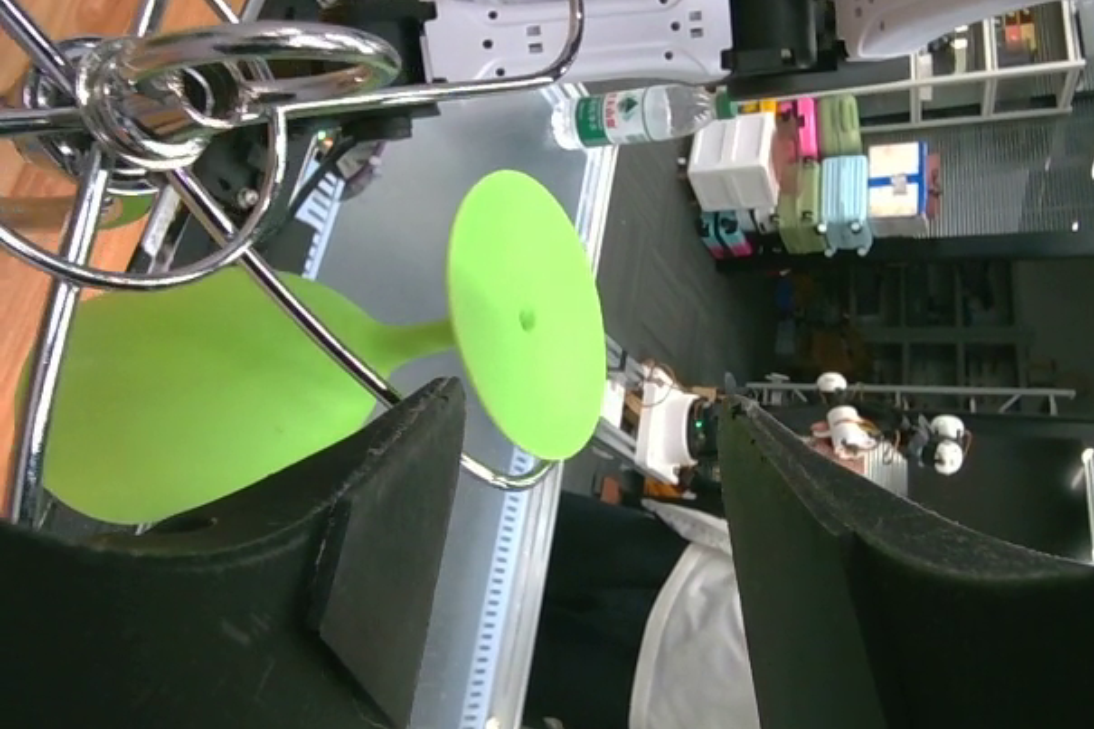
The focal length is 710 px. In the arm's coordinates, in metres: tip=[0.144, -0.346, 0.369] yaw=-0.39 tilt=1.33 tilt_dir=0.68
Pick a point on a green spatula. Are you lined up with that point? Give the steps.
Green spatula: at (194, 391)
Going straight down, the gripper lands at: (502, 393)
Gap right in the image ≈ -0.010 m
Gap up in the image ≈ -0.001 m
Image right, in the arm's axes = (cos(yaw), sin(yaw)) = (cos(-0.39), sin(-0.39)) = (0.925, -0.380)
Image up, in the arm's axes = (-sin(yaw), cos(yaw)) = (0.380, 0.925)
Move = gap right × image right + gap up × image up = -0.010 × (0.925, -0.380) + (-0.001) × (0.380, 0.925) = (-0.010, 0.003) m
Goal = tip + move = (0.144, -0.346) + (-0.010, 0.003) = (0.134, -0.343) m
Length of the move = √((-0.010)² + 0.003²) = 0.010 m
Lined up (within 0.02 m)? 0.010 < 0.02, so yes
